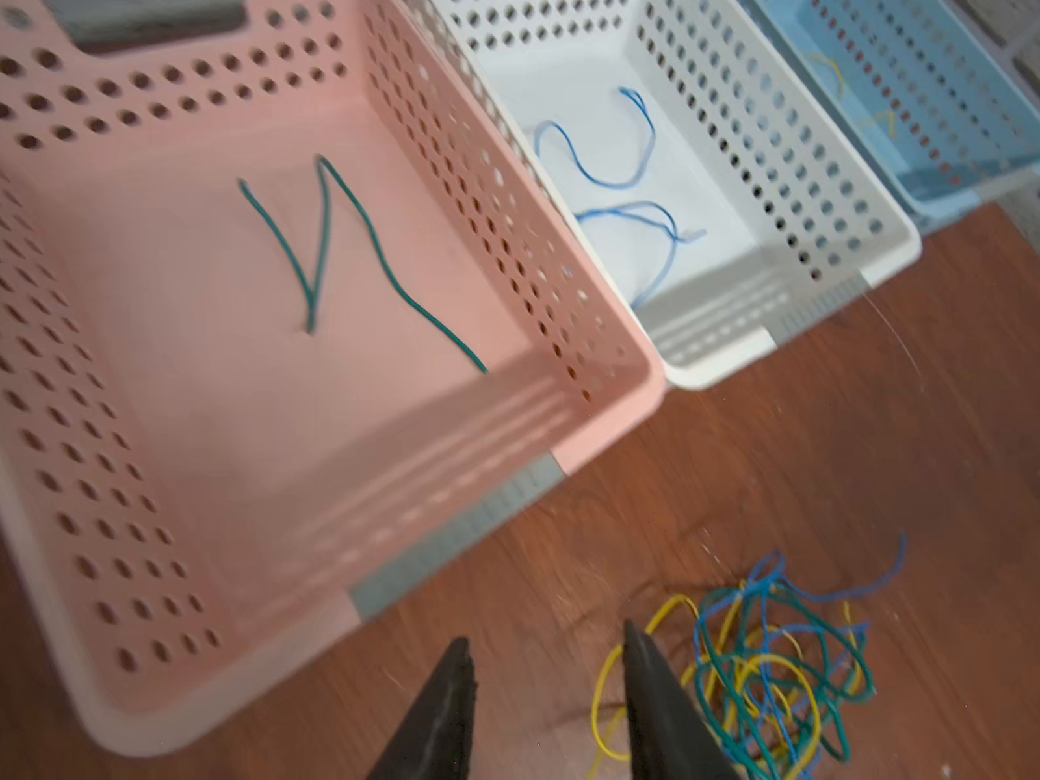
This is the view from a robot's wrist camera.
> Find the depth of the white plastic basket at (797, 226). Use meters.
0.31 metres
